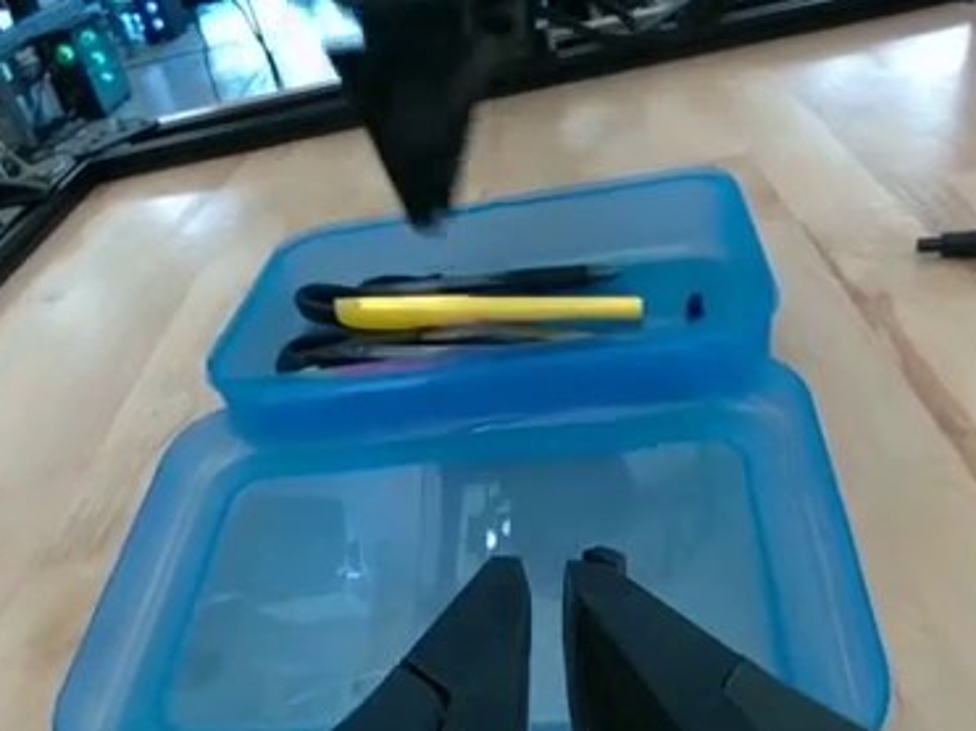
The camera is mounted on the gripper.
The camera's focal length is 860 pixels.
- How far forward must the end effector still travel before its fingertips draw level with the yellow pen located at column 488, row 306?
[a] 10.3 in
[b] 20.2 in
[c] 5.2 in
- a
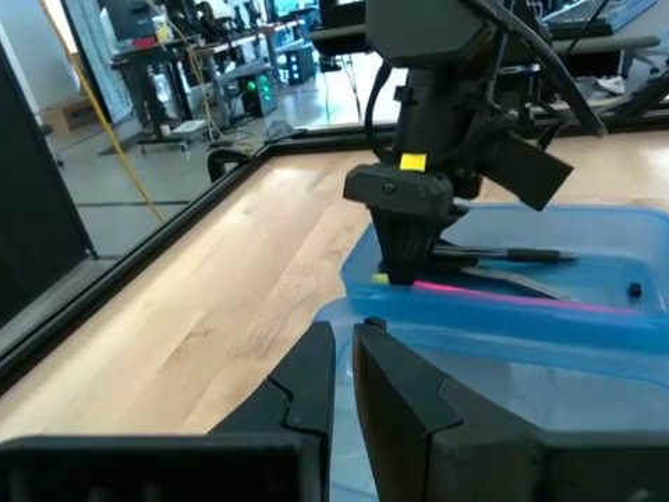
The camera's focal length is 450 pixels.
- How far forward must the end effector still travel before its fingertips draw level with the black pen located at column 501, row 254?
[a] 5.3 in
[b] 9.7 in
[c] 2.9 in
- b
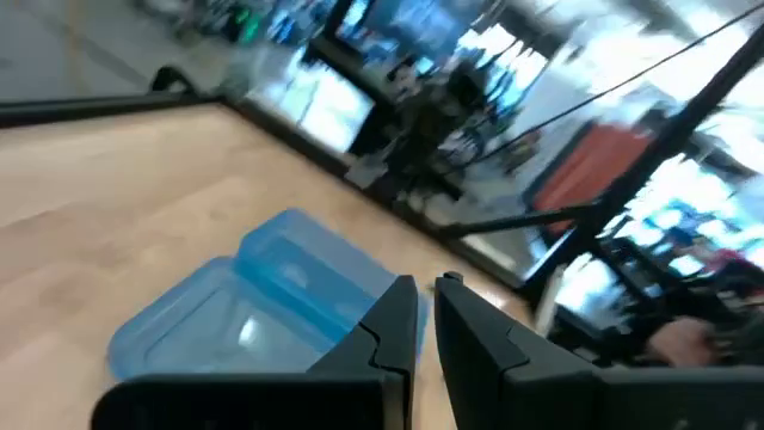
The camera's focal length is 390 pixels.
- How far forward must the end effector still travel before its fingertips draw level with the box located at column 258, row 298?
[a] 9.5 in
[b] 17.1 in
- a
